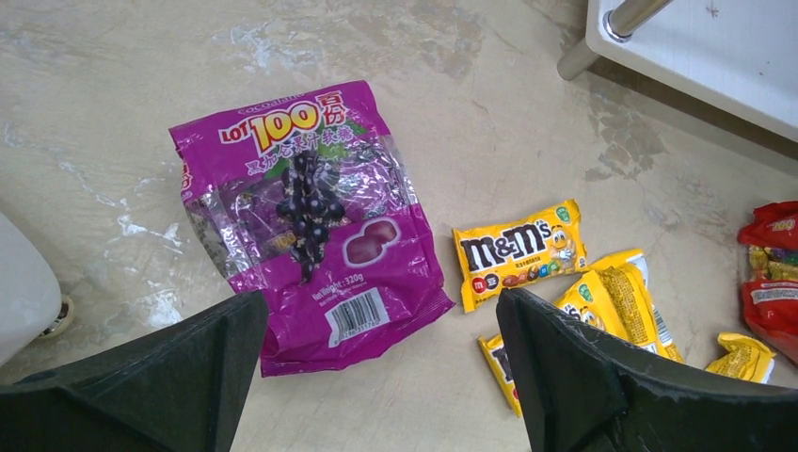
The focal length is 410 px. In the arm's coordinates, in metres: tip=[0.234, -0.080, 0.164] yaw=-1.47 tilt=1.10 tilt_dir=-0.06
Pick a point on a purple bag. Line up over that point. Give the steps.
Purple bag: at (309, 221)
Going straight down, the gripper lands at: (339, 311)
Offset right in the picture ≈ -0.023 m
Offset up in the picture ≈ 0.052 m
Picture right, in the arm's axes = (cos(yaw), sin(yaw)) = (cos(-1.47), sin(-1.47)) = (0.101, -0.995)
Picture up, in the arm's axes = (-sin(yaw), cos(yaw)) = (0.995, 0.101)
Move = offset right × picture right + offset up × picture up = -0.023 × (0.101, -0.995) + 0.052 × (0.995, 0.101) = (0.049, 0.028) m
Target = tip + move = (0.234, -0.080) + (0.049, 0.028) = (0.283, -0.052) m
Distance to move = √(0.049² + 0.028²) = 0.056 m
Lined up already (within 0.02 m)? 0.056 ≥ 0.02, so no
